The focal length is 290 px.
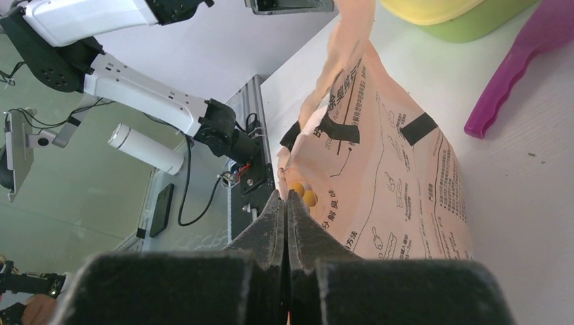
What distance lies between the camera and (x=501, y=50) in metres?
0.376

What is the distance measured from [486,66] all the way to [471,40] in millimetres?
58

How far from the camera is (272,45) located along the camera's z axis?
81.0 cm

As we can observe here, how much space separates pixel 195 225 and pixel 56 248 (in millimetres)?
1081

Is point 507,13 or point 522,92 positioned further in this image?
point 507,13

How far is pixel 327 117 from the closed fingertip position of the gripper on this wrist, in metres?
0.050

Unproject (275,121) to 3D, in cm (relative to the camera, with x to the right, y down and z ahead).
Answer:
(-3.3, -9.5, 67.4)

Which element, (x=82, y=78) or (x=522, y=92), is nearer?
(x=522, y=92)

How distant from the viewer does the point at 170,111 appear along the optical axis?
52.3 cm

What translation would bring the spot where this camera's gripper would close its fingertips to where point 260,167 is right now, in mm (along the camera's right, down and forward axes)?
(-59, -7, 458)

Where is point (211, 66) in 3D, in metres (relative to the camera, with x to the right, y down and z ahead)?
(-0.223, -0.274, 0.832)

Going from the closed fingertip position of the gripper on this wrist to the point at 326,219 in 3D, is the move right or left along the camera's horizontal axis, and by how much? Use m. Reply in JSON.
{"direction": "right", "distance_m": 0.021}

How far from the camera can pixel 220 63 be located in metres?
0.829

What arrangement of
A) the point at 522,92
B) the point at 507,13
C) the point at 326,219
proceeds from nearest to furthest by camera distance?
the point at 326,219
the point at 522,92
the point at 507,13

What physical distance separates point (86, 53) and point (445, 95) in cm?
54.7

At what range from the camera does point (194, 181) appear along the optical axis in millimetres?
809

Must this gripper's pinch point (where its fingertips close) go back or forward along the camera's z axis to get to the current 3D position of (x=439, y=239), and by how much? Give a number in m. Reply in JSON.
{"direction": "forward", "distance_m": 0.084}

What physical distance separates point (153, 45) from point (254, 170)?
458 mm

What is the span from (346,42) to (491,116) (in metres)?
0.255

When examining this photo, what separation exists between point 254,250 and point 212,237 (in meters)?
0.577

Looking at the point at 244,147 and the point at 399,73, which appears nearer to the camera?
the point at 399,73

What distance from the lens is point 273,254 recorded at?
0.241 feet

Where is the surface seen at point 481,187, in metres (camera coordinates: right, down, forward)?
(0.210, 0.028, 0.317)

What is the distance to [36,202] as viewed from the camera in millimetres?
1259

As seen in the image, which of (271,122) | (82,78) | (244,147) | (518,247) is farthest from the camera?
(271,122)

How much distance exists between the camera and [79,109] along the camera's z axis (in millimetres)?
808

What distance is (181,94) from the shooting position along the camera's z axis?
1.765 ft
